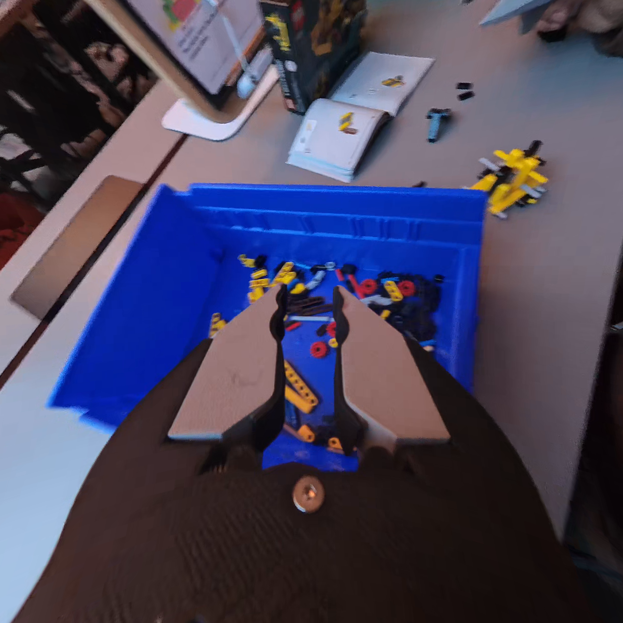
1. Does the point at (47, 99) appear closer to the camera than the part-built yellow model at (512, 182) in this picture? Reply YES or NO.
NO
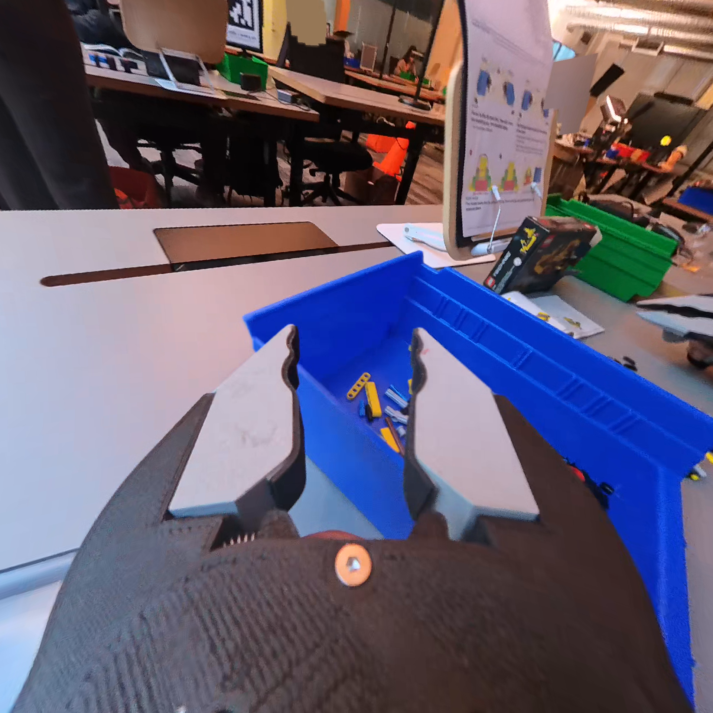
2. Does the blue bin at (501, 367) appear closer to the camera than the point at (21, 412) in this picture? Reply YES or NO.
NO
